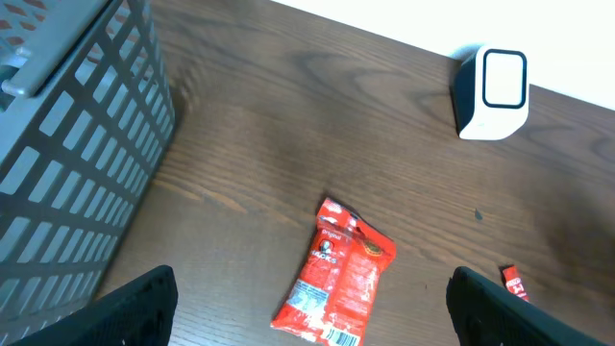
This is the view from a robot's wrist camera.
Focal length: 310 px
Please say distance from gripper finger tip until the red snack packet at 323,313. Reply in plain English. I estimate 294 mm.
From the gripper's perspective, how far above or below its aim is the grey basket at 88,113? Reply in plain English. 18 mm up.
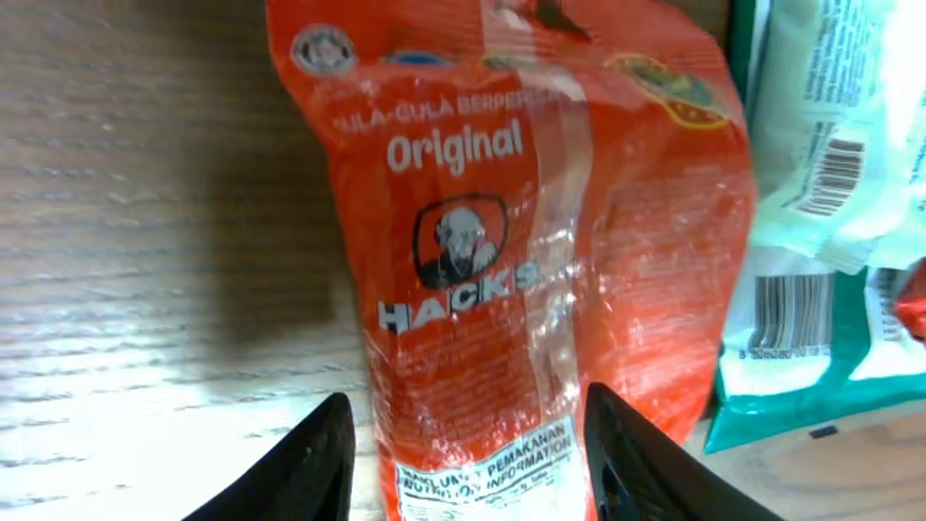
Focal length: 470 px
Please say distance from gripper finger tip until the barcode at 837,174. Reply in plain English. I estimate 133 mm.
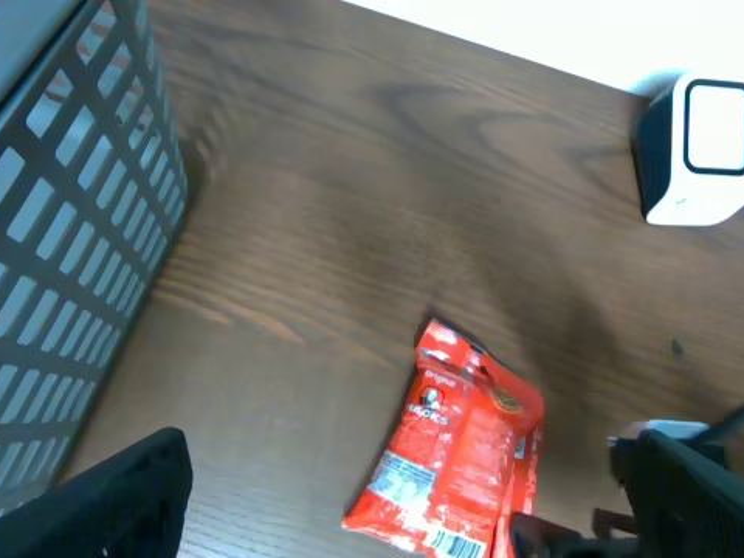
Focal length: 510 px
Please say distance from gripper finger tip until the red snack packet at 448,489. Reply in plain English. I estimate 295 mm.
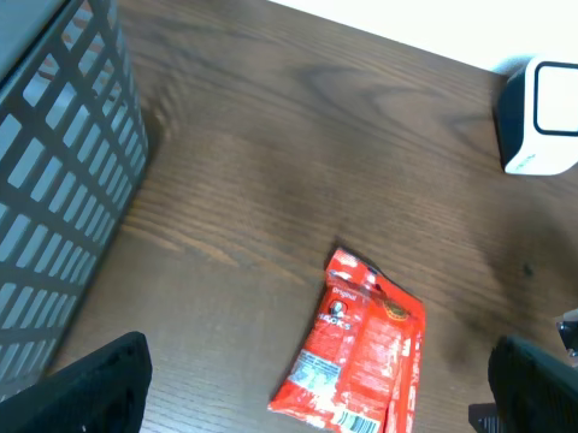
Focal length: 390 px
Please say distance from gripper finger tip until the grey basket at 40,143. Reply in plain English. I estimate 192 mm.
